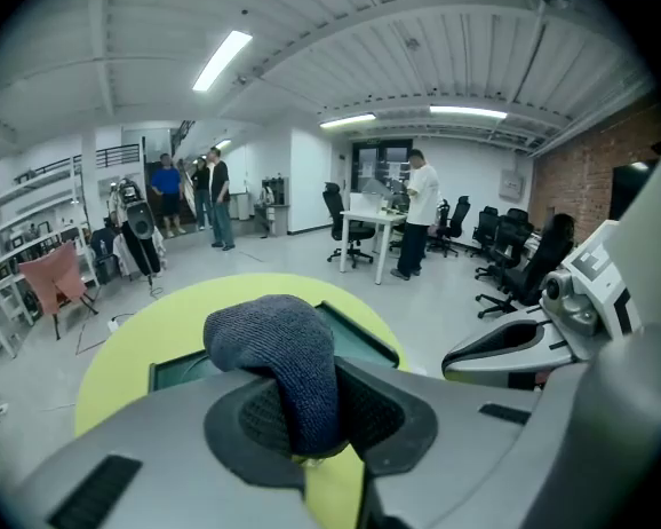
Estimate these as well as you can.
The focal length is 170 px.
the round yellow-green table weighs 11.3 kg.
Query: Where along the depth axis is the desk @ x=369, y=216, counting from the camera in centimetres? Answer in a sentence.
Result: Looking through the camera, the desk @ x=369, y=216 is about 182 cm away.
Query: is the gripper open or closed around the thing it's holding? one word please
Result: closed
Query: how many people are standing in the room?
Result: there are four people standing in the room.
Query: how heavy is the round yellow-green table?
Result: the round yellow-green table weighs 11.3 kg.
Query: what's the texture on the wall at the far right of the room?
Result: reddish-brown brick
